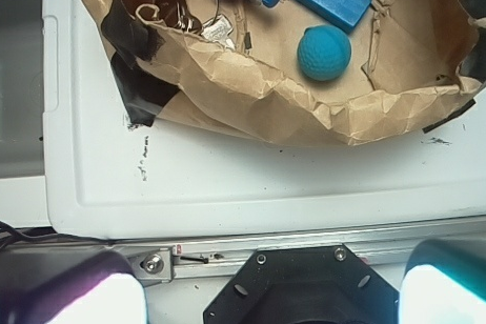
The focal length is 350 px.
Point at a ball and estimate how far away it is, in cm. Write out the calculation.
Location: (323, 52)
Endpoints: (324, 24), (324, 81)
Size in the image = 81 - 24 = 57 px
True size ~ 4.1 cm
Distance = focal length * true size / size in the image = 350 * 4.1 / 57 = 25.2 cm
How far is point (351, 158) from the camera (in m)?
0.276
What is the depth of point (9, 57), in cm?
30.2
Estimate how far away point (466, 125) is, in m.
0.276
